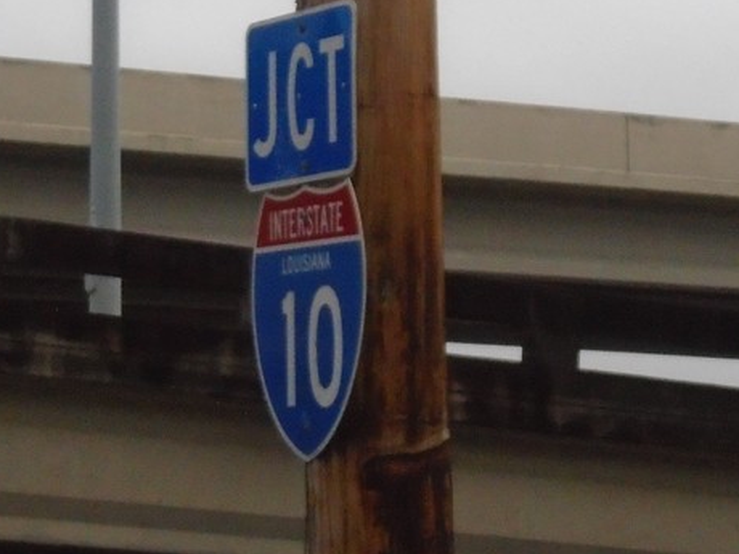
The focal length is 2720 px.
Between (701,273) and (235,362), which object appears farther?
(701,273)

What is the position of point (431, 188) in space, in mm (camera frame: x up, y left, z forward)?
(228, -160, 7031)

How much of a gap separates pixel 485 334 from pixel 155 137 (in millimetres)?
5008

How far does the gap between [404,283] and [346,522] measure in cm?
63

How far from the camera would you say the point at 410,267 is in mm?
6935

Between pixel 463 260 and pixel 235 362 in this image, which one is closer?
pixel 235 362

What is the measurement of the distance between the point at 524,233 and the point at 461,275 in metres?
17.1

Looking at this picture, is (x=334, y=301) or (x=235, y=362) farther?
(x=235, y=362)

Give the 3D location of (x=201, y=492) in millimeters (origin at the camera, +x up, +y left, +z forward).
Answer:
(-1342, 1046, 16918)

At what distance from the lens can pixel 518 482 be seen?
18251 millimetres

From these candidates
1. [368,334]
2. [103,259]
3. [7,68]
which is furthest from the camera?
[7,68]

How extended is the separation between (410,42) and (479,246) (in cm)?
2764

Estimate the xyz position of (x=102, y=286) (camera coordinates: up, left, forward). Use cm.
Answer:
(-7, 203, 2062)

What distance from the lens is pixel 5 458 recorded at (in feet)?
53.0

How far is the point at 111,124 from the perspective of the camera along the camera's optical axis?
22.3m

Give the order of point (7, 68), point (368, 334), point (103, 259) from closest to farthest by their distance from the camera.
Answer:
point (368, 334)
point (103, 259)
point (7, 68)

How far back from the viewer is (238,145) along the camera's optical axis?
3291cm

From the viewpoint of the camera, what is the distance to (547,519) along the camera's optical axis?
18.3 meters

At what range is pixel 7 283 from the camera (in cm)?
1662

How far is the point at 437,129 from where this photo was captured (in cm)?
713

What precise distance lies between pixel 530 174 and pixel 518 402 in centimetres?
1682

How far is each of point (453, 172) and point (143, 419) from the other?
17.6m

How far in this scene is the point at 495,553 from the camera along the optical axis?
18.2 m
